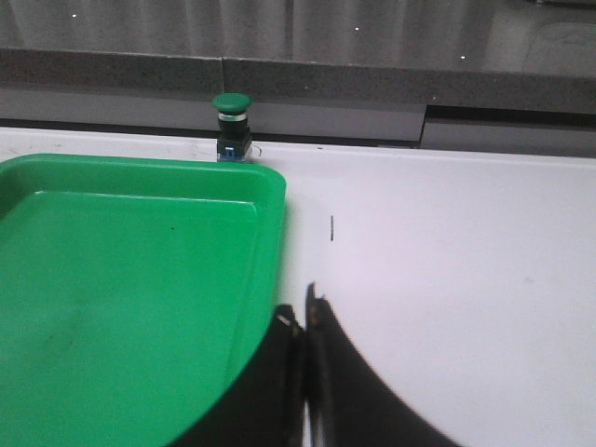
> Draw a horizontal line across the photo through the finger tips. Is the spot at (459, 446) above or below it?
below
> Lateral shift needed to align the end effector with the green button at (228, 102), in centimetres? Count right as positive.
-6.9
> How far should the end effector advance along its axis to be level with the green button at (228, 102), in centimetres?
34.7
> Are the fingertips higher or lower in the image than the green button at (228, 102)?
lower
